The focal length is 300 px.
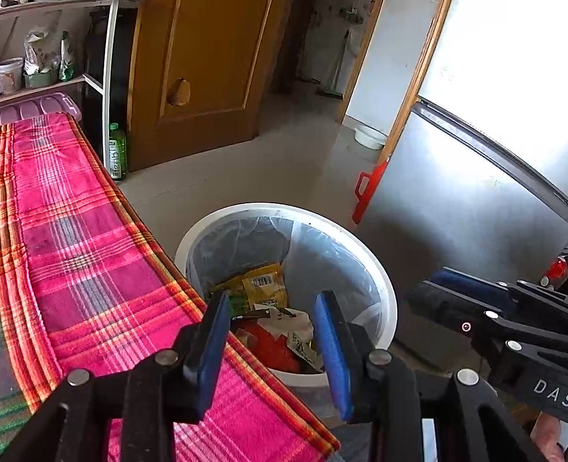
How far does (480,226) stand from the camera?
1.833 feet

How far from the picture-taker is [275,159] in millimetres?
1580

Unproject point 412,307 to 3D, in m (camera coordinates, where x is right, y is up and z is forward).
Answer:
(0.069, -0.041, 0.149)

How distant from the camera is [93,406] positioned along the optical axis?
0.054 meters

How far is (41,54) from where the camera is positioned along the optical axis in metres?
0.660

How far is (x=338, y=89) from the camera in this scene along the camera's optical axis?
3385mm

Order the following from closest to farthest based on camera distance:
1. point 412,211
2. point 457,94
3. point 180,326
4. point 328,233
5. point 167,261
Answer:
point 180,326 < point 167,261 < point 328,233 < point 457,94 < point 412,211

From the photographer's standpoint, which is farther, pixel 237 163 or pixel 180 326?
pixel 237 163

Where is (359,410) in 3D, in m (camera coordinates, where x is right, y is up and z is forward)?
(0.019, -0.045, 0.065)

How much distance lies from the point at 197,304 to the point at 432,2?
2515mm

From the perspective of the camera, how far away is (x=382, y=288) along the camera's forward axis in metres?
0.334

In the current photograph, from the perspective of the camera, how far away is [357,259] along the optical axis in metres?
0.377

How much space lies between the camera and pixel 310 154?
177.7cm

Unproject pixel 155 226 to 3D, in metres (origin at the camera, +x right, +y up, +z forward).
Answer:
(-0.436, 0.013, 0.961)

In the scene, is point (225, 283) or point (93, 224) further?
point (225, 283)

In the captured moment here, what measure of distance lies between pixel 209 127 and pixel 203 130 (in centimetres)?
3.9

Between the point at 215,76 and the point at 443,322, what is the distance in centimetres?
134.3

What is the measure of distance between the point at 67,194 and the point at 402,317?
2.719ft

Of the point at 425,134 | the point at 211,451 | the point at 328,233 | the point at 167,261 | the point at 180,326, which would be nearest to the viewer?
the point at 211,451

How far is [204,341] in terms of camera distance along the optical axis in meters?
0.085

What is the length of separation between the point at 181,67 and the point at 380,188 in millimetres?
900

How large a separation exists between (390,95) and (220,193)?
1717 mm
